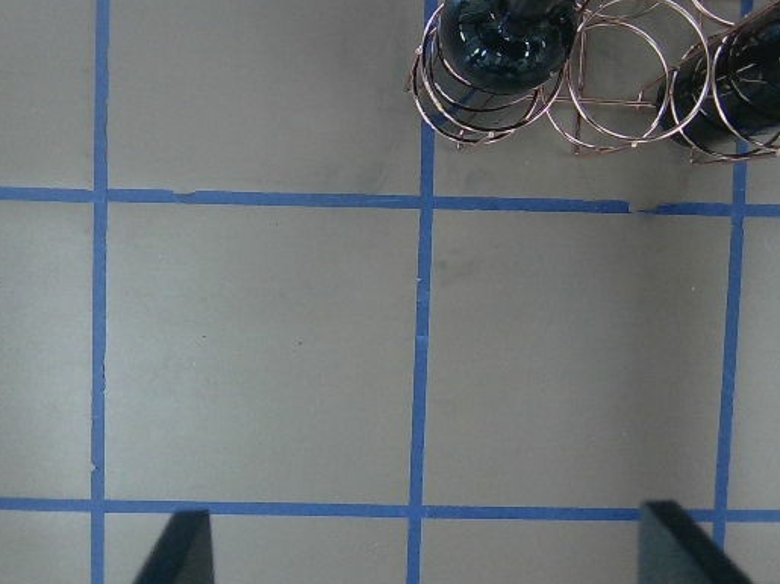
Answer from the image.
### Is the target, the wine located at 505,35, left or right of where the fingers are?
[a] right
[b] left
[a]

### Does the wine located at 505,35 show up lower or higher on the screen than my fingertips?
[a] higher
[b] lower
[a]

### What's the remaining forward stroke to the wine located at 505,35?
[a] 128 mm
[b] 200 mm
[b]

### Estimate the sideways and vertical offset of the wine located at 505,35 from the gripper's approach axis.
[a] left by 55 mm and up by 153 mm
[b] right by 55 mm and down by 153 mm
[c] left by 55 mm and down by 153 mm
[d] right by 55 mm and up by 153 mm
[d]

